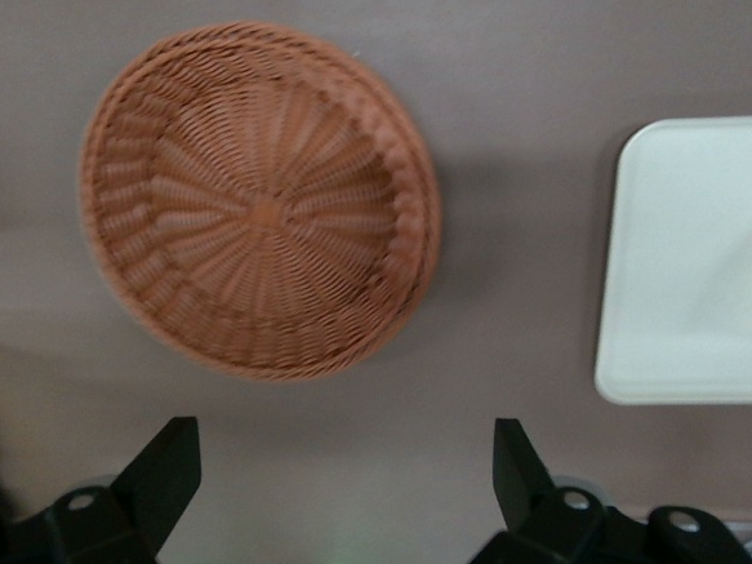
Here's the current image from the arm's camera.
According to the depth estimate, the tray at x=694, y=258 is 44.1 cm from the camera.
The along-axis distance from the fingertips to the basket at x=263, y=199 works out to 29.1 cm.
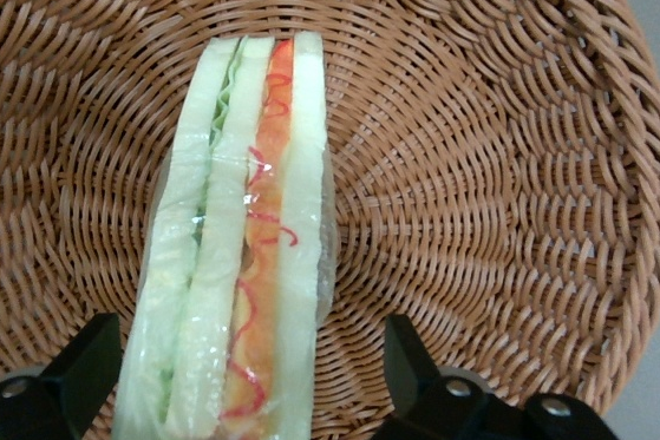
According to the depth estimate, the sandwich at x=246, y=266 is 12.6 cm from the camera.
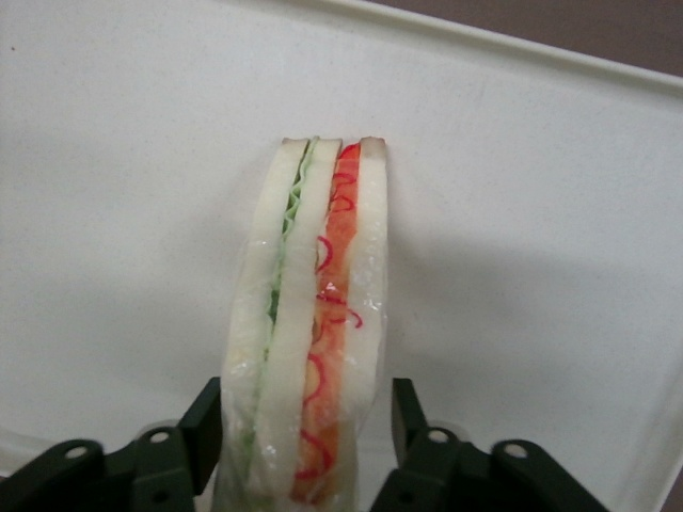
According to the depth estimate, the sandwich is 12.3 cm from the camera.
